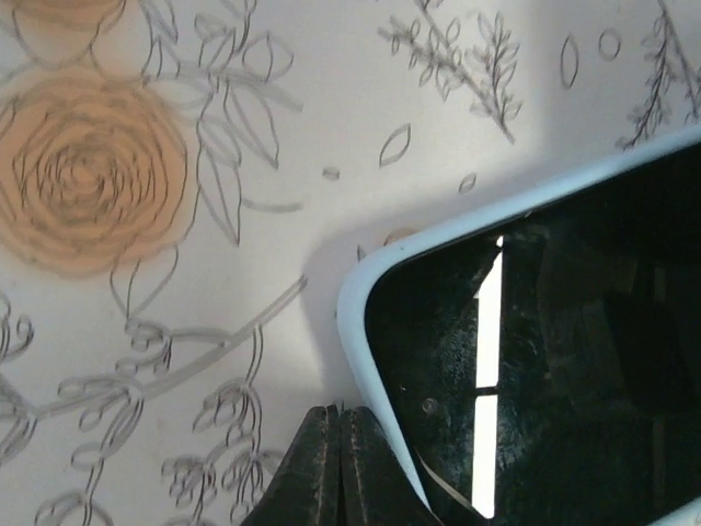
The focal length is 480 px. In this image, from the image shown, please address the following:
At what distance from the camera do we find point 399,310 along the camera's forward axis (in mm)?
95

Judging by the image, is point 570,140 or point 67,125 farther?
point 570,140

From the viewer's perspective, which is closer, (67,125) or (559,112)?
(67,125)

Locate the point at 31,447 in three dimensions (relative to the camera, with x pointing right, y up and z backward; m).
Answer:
(-0.060, -0.035, -0.085)

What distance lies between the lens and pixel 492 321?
100 mm

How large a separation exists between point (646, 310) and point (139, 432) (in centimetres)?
11.1

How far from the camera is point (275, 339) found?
95 millimetres

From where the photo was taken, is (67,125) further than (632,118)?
No

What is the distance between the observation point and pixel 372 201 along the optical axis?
99 millimetres

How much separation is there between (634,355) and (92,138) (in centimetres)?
12.2

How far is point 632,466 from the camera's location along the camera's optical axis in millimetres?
110

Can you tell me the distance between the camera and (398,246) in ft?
0.32

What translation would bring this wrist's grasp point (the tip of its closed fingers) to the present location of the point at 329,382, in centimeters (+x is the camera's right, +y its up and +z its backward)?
(-0.2, 1.0, -0.2)

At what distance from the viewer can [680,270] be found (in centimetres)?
10.9

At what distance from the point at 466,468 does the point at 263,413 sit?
0.144ft

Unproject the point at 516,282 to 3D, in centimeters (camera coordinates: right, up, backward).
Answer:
(3.4, -0.4, -10.0)

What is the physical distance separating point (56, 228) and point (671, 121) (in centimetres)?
13.6

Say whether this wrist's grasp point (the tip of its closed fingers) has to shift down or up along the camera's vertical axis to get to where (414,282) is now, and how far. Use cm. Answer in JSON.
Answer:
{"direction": "up", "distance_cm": 3.0}

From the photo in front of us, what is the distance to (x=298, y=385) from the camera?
9.6 cm

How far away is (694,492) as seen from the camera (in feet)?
0.38

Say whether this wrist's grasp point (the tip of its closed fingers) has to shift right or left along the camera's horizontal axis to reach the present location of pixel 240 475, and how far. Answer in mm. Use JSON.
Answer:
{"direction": "left", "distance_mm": 20}

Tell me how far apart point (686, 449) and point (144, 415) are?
121 millimetres

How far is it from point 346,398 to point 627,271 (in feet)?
0.22

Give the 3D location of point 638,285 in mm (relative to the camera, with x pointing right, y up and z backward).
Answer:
(63, -5, -107)

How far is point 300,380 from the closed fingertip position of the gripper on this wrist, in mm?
13
